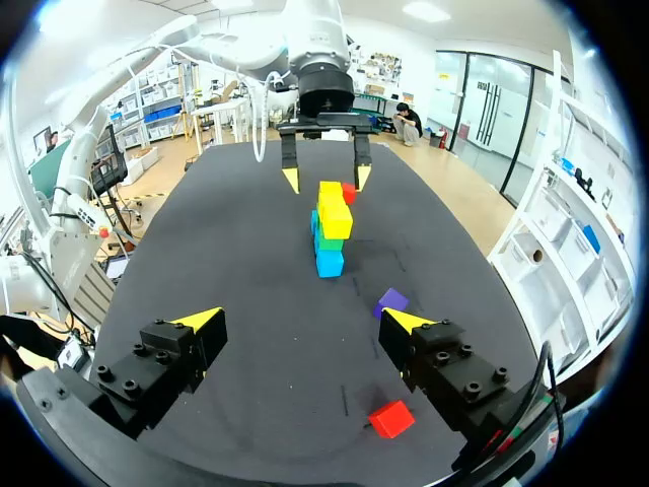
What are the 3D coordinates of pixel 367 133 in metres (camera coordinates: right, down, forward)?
(0.081, -0.147, 0.273)

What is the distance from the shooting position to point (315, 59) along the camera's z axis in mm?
228

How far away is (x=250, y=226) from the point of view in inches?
14.27

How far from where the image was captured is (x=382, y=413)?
0.446ft

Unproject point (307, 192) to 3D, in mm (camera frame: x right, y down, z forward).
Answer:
(-6, -94, 453)

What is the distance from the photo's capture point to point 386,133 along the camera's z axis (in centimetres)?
392.4

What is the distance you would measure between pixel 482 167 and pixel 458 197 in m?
1.883

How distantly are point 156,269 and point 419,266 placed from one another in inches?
16.66

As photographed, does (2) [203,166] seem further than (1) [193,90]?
No

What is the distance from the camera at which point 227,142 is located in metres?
2.739

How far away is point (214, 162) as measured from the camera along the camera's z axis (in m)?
0.568

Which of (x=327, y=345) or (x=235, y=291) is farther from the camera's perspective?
(x=235, y=291)

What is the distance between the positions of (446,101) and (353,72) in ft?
7.338

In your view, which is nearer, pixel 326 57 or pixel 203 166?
pixel 326 57

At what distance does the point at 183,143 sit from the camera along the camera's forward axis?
307.2 cm

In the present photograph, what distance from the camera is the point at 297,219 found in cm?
38.3

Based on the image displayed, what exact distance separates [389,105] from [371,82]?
0.629m

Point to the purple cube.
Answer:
(390, 302)
